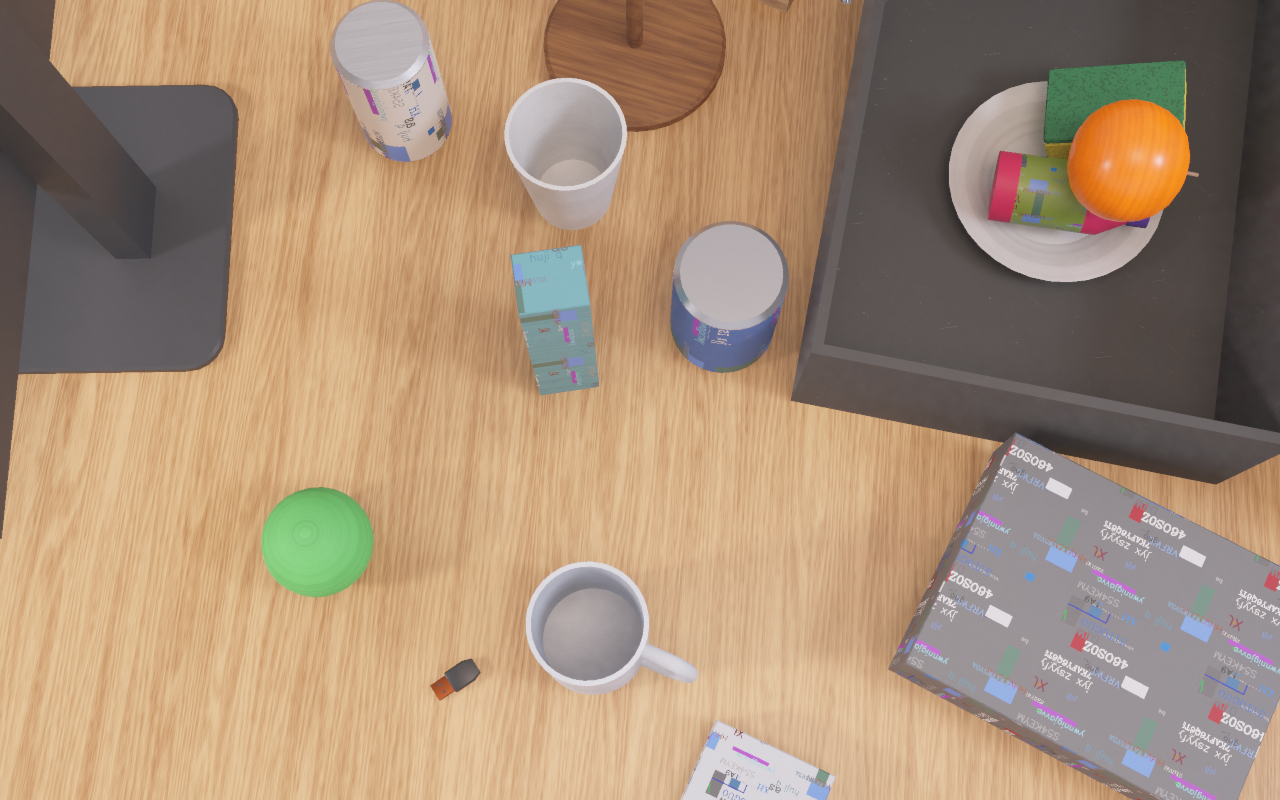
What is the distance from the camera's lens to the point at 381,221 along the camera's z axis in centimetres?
101.8

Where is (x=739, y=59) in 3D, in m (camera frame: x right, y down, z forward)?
(0.075, -0.257, 1.050)

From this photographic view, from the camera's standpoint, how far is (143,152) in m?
1.02

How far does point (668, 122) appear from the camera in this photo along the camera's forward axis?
1.03 meters

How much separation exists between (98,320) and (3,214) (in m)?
0.17

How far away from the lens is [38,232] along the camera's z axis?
1.00m

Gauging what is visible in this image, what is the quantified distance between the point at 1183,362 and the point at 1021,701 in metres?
0.28

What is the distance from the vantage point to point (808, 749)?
92.4cm

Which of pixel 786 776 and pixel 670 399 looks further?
pixel 670 399

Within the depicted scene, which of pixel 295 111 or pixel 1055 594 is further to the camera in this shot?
pixel 295 111

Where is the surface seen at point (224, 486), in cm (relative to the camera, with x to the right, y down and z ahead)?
(-28.9, 6.0, 96.8)

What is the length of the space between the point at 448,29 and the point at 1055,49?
45.8cm

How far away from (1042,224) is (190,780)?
2.265 ft

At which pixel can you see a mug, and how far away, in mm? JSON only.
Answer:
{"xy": [595, 630], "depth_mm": 939}

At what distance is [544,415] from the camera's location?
3.219 feet

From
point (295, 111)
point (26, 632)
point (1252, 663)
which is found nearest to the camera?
point (1252, 663)

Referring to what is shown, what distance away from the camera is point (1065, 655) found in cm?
87.8

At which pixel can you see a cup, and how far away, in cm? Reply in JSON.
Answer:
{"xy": [567, 149], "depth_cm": 101.2}

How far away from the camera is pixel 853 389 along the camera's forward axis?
925 mm
